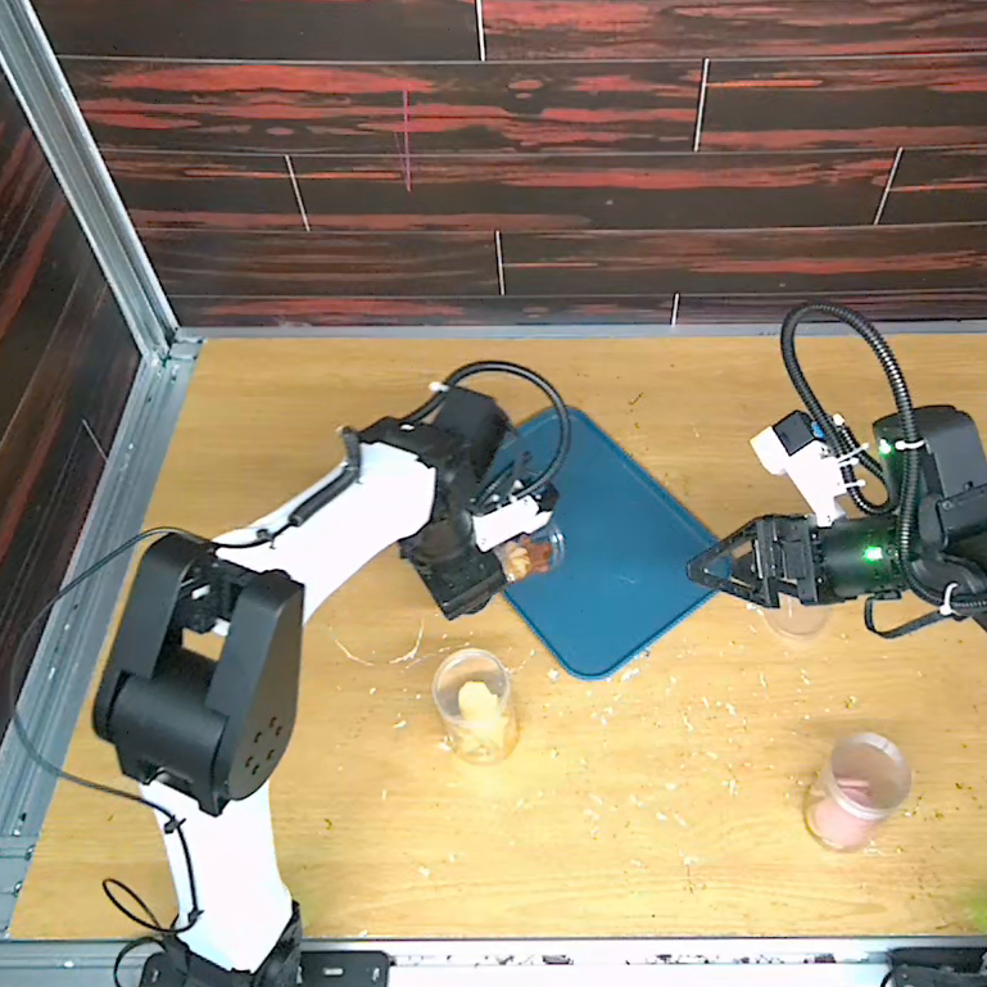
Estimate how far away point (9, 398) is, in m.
0.96
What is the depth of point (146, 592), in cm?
51.1
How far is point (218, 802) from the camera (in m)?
0.51
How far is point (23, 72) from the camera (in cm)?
94.1
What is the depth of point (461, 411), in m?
0.78
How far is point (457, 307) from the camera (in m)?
1.23
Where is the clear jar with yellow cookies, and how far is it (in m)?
(474, 691), 0.862 m
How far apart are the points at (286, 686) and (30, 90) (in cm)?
76.0
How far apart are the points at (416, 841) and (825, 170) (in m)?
0.81
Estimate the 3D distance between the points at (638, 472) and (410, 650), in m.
0.32
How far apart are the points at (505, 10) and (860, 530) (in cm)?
59.2
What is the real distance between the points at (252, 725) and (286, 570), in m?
0.08
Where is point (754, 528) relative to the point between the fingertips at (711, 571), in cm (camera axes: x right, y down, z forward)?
1.7, -4.5, -8.7
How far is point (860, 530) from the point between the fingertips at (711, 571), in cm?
13.4
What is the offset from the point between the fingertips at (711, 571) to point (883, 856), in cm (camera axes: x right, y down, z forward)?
16.0, 26.0, 5.9
